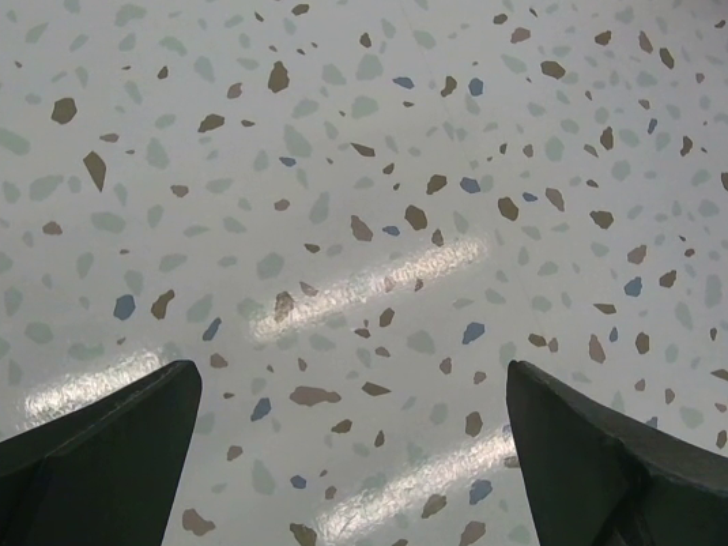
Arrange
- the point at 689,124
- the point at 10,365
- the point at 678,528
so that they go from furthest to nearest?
the point at 689,124, the point at 10,365, the point at 678,528

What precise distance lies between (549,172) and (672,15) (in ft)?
0.682

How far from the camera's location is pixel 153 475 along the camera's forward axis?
11.7 centimetres

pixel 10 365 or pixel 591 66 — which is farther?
pixel 591 66

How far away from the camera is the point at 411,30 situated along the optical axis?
1.332ft

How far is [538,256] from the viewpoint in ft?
1.252

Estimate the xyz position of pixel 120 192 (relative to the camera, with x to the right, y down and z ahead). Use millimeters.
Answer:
(-154, -51, 340)

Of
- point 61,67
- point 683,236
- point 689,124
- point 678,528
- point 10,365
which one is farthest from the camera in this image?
point 689,124

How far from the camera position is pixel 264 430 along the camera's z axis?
0.322 meters

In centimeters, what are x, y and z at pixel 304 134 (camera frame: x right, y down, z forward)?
(-4.1, -9.6, 37.1)

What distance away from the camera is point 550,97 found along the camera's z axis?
415mm

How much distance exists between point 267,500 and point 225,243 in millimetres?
161

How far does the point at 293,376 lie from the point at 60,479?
0.251 m

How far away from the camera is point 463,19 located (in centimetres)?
41.7

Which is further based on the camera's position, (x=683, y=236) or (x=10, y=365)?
(x=683, y=236)

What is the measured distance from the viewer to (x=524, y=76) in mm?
415

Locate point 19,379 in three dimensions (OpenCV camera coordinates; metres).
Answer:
(-0.197, 0.061, 0.306)

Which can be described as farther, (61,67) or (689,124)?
(689,124)

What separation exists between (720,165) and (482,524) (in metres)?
0.349

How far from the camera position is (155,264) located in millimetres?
333

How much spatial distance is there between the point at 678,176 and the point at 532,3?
0.185 meters

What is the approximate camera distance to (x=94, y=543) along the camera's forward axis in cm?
9.3

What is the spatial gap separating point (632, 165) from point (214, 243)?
32.4cm
